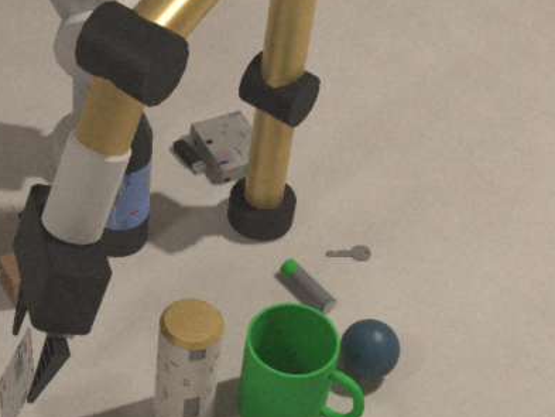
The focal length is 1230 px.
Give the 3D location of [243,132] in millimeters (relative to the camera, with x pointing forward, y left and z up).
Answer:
(1328, 37, 82)

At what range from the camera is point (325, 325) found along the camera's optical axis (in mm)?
1069

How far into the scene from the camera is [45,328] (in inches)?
34.65

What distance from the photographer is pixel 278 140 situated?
1.165 metres

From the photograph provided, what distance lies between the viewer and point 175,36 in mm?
816

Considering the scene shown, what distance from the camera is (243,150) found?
4.291 feet

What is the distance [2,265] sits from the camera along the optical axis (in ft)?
3.747

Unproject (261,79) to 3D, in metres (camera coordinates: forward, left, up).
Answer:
(1.123, 0.014, 0.117)

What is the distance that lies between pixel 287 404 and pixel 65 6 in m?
0.415

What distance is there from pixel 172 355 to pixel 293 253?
0.278 m

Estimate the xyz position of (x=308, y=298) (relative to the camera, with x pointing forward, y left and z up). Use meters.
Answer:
(1.194, -0.030, -0.088)

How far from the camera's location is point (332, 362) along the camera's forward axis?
103.3cm

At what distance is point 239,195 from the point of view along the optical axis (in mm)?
1241

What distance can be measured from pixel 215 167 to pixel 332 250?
0.158m

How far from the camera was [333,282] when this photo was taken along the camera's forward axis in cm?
122.2
